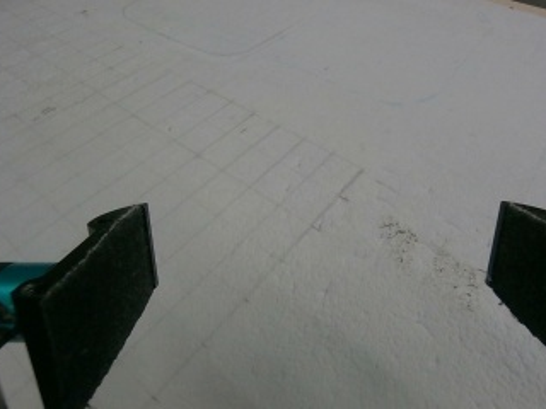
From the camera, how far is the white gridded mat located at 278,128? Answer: roughly 8.7 in
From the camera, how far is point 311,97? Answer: roughly 9.5 in
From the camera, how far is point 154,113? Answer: roughly 9.2 in
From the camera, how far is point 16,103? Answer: roughly 9.6 in
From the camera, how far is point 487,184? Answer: roughly 7.5 in
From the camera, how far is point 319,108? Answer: roughly 9.2 in
